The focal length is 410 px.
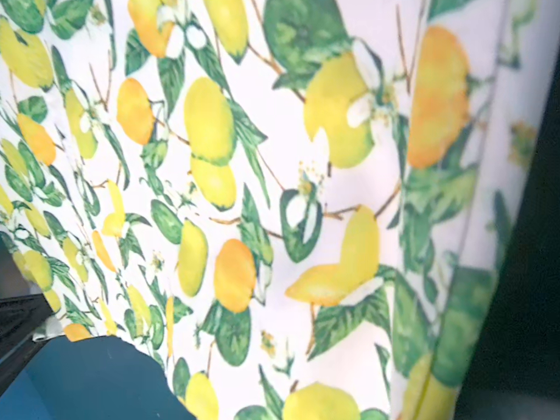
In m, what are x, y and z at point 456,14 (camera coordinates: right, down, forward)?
(0.031, -0.032, 0.069)

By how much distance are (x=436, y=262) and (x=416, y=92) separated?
0.102 feet

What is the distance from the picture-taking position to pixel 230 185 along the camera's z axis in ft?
0.465

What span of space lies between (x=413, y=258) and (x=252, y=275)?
0.075 meters

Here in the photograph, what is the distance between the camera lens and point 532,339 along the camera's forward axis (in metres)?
0.080

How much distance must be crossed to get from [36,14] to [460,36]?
0.187 meters

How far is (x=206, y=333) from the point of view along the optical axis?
0.179 meters

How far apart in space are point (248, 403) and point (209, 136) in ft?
0.320

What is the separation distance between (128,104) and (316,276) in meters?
0.096

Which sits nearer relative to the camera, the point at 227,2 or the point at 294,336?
the point at 227,2

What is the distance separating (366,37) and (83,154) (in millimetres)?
160

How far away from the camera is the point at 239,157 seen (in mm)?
134

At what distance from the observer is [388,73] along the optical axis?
0.090 meters

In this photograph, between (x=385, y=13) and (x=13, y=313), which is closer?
(x=385, y=13)

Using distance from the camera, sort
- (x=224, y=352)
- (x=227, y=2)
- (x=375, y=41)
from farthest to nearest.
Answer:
(x=224, y=352) → (x=227, y=2) → (x=375, y=41)

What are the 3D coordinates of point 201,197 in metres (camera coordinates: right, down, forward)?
(-0.025, -0.003, 0.156)

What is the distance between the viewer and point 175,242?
17.9 cm

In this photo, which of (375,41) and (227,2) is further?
(227,2)

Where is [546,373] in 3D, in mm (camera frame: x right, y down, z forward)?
(60, 35, 79)

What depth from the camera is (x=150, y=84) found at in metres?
0.159

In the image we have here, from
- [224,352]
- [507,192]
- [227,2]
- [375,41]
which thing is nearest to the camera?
[507,192]

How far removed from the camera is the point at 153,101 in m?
0.161

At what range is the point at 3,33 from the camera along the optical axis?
232 millimetres
